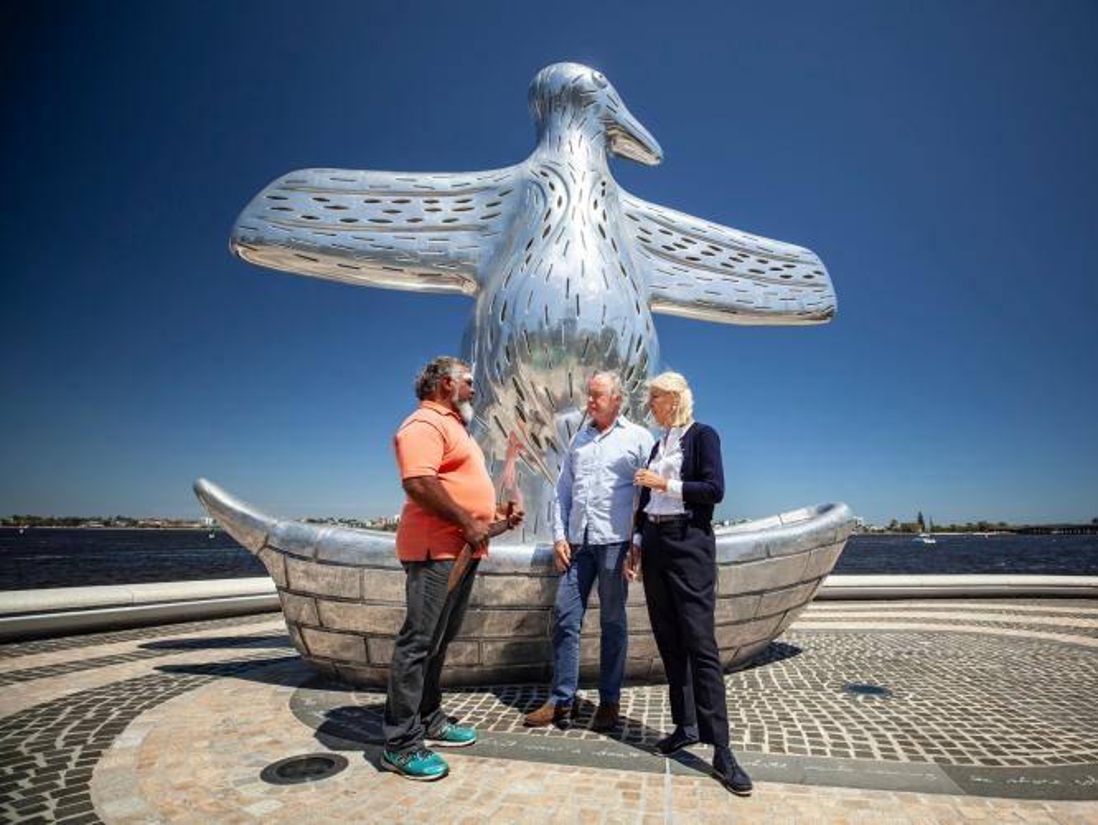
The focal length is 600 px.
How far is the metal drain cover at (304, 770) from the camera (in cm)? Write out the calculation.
Edges: (259, 775), (348, 762)
Real span ≈ 39.2 cm
Span in the image = √((348 - 259)² + (775 - 762)²) = 90 px
Depth = focal length × real span / span in the image = 600 × 39.2 / 90 = 261.3 cm
